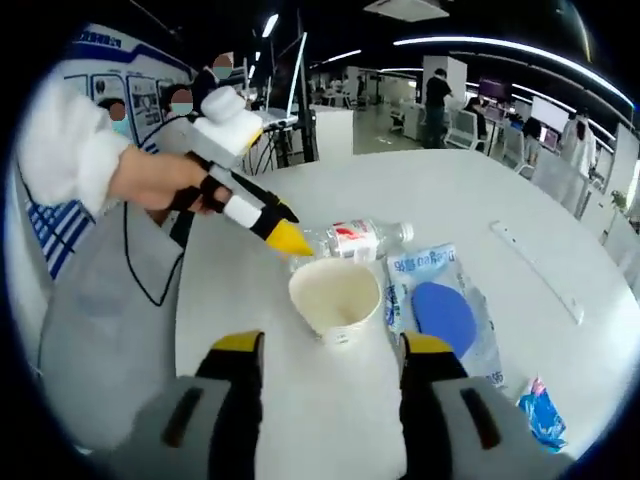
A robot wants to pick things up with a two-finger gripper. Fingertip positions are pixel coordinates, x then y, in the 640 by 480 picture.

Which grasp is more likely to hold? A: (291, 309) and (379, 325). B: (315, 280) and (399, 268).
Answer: A

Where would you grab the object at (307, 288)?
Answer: [[289, 318], [380, 314]]

